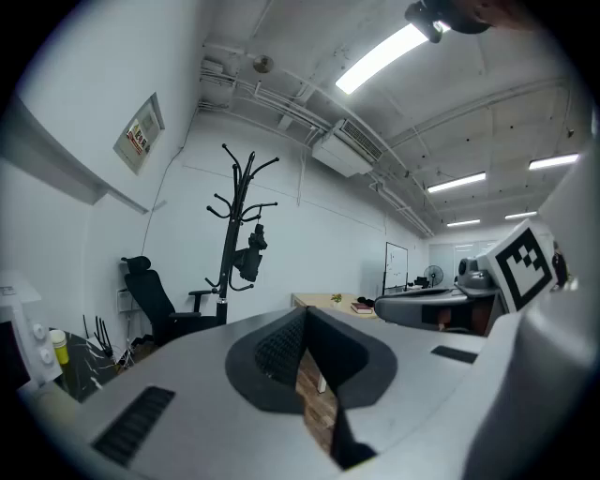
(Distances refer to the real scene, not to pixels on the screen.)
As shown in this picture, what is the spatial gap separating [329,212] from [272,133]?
1588 millimetres

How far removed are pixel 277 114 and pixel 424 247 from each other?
25.574 ft

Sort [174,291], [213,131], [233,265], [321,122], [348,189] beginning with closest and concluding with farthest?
1. [233,265]
2. [174,291]
3. [213,131]
4. [321,122]
5. [348,189]

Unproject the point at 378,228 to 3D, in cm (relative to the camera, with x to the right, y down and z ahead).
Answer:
(187.7, -23.4, 323.6)

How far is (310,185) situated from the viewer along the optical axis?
2.227 meters

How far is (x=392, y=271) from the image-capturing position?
101.67 inches

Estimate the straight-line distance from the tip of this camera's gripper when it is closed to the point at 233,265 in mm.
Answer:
596

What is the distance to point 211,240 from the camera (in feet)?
4.711

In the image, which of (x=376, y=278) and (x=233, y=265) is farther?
(x=376, y=278)

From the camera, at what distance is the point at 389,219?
3.620 metres

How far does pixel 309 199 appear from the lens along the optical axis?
219.5 centimetres

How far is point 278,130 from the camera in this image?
74.07 inches

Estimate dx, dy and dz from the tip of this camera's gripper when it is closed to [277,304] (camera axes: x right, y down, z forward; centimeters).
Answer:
(-32.7, 83.3, 165.8)

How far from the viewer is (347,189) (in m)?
2.708

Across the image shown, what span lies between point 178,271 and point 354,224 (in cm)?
289.9

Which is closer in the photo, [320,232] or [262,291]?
[262,291]

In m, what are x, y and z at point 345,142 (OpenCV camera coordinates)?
(0.630, -1.376, 1.782)

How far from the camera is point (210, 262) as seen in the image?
1.405m

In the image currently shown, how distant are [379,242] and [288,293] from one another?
8.414 ft

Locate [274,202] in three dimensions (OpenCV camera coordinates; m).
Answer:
(-0.377, -0.488, 1.876)

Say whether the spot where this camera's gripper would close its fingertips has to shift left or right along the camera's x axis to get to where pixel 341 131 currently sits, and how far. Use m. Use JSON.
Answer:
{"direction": "right", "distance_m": 0.518}

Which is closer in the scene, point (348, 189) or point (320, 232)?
point (320, 232)

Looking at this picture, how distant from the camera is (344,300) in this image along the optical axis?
5.296 ft

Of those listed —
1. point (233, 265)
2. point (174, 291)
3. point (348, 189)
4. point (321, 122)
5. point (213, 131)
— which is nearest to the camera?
point (233, 265)

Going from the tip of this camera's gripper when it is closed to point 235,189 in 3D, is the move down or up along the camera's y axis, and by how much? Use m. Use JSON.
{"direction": "up", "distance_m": 0.257}

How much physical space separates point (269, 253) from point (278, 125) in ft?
6.321

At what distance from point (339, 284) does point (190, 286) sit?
7.249ft
